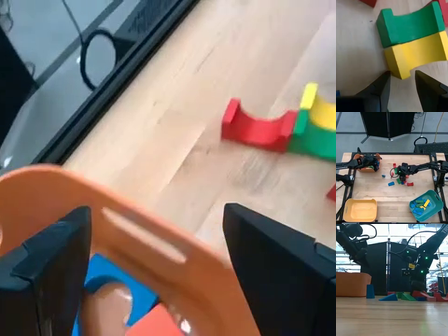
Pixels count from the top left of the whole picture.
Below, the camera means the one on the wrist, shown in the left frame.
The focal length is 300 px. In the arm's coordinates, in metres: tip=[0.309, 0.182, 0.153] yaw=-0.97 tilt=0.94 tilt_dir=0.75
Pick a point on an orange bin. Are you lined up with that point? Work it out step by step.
Orange bin: pixel (105, 229)
Spot straight below the gripper: (178, 298)
Offset right in the image ≈ -0.046 m
Offset up in the image ≈ 0.040 m
Image right, in the arm's axes = (cos(yaw), sin(yaw)) = (cos(-0.97), sin(-0.97)) = (0.565, -0.825)
Image up, in the arm's axes = (-sin(yaw), cos(yaw)) = (0.825, 0.565)
Move = offset right * image right + offset up * image up = -0.046 * (0.565, -0.825) + 0.040 * (0.825, 0.565) = (0.007, 0.061) m
New position = tip + move = (0.309, 0.182) + (0.007, 0.061) = (0.316, 0.243) m
Length of the move = sqrt(0.007^2 + 0.061^2) = 0.061 m
Lined up (within 0.02 m)? 0.061 >= 0.02, so no
